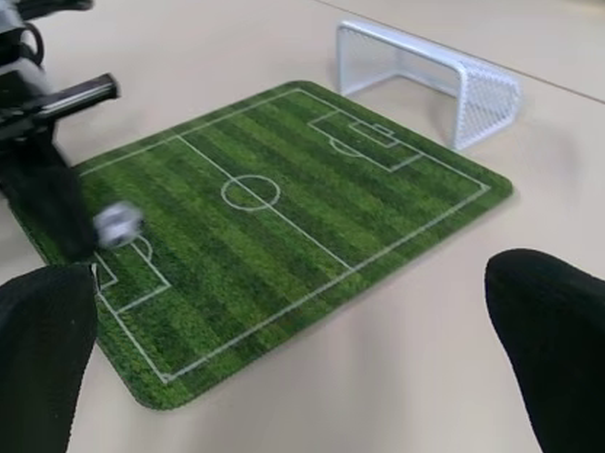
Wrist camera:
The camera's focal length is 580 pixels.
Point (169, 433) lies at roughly 22.0 centimeters from the camera.
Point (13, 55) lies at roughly 28.1 centimeters from the camera.
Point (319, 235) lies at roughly 30.8 centimeters from the camera.
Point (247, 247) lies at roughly 30.3 centimeters from the camera.
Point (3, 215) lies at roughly 33.4 centimeters from the camera.
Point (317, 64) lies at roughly 48.1 centimeters from the camera.
